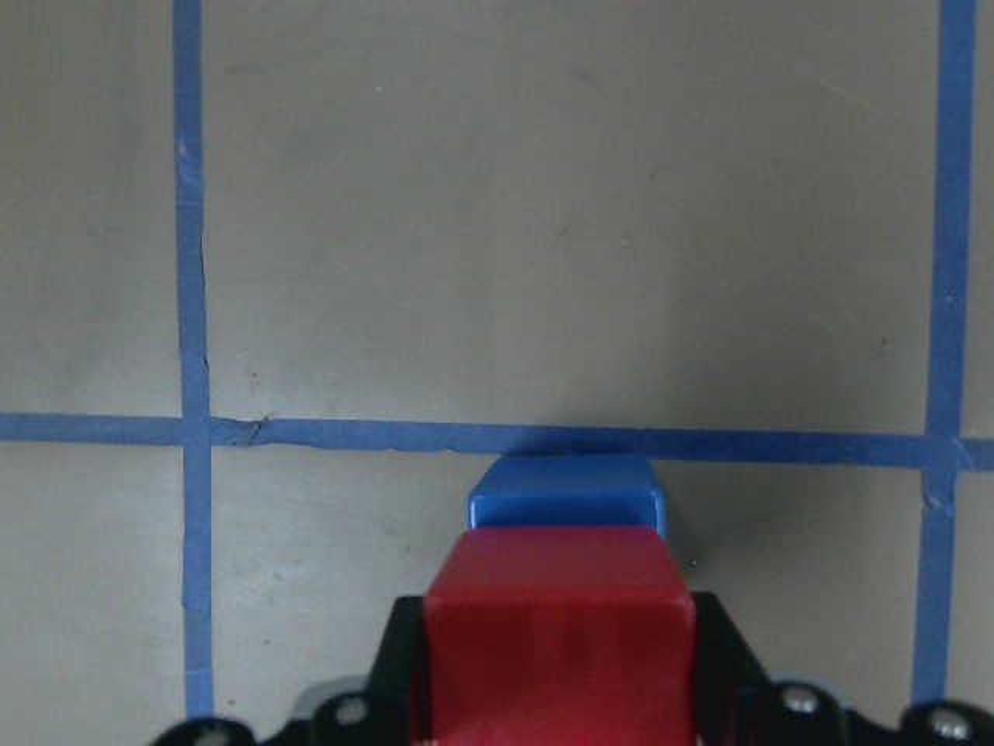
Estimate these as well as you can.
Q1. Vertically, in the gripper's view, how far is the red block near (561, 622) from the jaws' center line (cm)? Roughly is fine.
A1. 1 cm up in the tool frame.

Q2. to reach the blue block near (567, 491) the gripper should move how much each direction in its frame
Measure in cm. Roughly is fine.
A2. 1 cm right, 2 cm up and 3 cm forward, relative to the hand.

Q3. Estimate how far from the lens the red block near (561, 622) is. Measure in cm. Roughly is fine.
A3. I'd estimate 14 cm.

